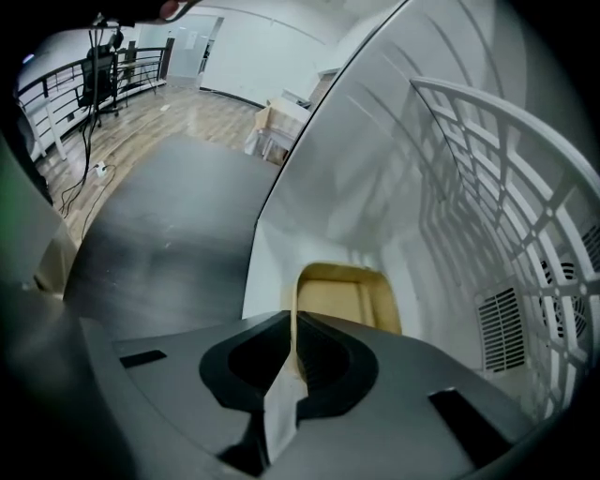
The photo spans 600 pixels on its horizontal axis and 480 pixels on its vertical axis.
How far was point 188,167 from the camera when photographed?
9.11 inches

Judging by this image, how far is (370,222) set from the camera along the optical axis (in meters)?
0.172

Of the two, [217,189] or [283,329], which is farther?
[217,189]

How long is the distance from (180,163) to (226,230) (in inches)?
7.72

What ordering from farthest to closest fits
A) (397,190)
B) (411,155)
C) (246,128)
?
(246,128)
(397,190)
(411,155)

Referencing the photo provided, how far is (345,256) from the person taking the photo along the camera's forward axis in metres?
0.227

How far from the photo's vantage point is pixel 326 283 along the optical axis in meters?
0.165

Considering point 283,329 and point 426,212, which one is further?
point 426,212

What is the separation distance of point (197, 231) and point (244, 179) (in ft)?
0.518

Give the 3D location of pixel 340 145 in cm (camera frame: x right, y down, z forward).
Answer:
(3.3, -7.5, 9.8)

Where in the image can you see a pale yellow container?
(342, 301)

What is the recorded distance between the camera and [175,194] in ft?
0.641

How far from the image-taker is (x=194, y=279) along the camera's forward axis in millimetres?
161

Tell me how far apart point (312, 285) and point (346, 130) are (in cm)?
15.3

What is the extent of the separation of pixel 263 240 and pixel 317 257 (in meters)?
0.081

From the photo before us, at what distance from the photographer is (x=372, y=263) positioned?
231 millimetres

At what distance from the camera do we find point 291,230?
193 mm

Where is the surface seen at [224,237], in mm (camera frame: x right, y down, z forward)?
(-119, -4, 209)
